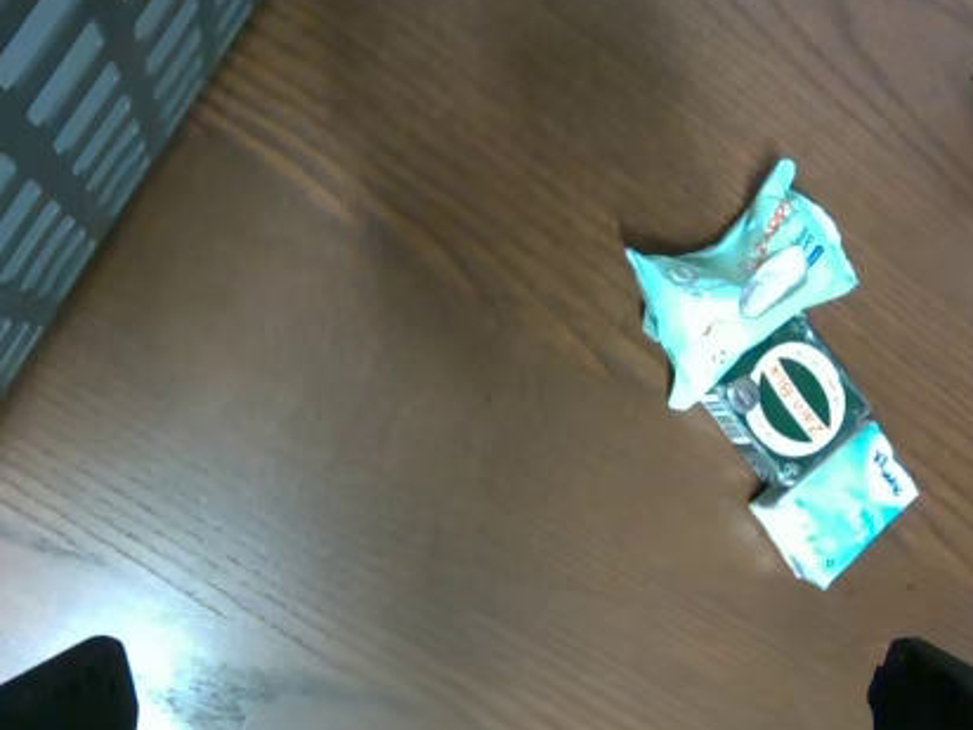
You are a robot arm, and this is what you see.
Input: The teal packet located at (730, 291) sits on which side of the fingers, left or right? Reply in plain English.
Output: Right, judging by the image.
Input: Would a 42 centimeters advance of the TCP along its approach vector fall short of the teal packet located at (730, 291)? Return a boolean.
Output: false
